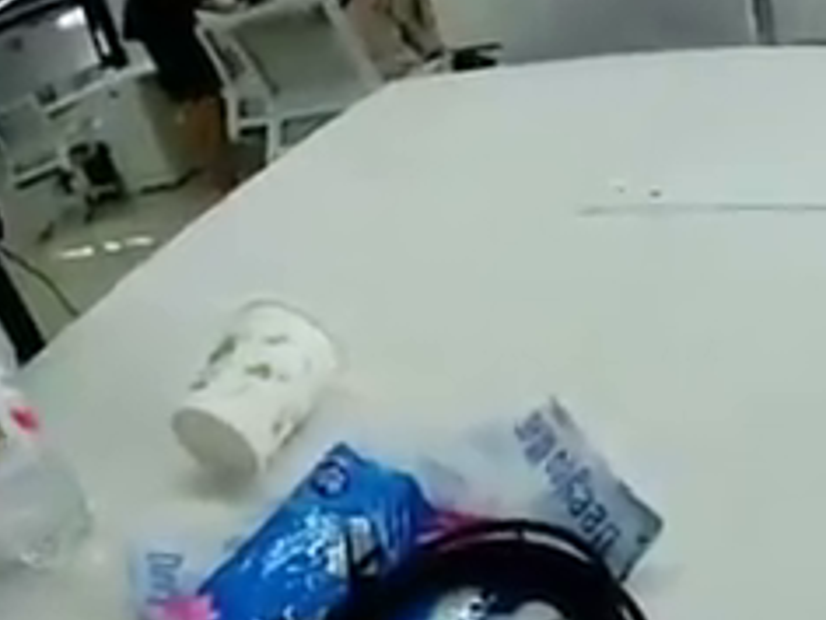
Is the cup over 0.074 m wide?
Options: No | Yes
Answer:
No
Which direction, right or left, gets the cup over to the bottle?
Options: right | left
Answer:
left
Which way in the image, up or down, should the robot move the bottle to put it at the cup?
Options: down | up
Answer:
up
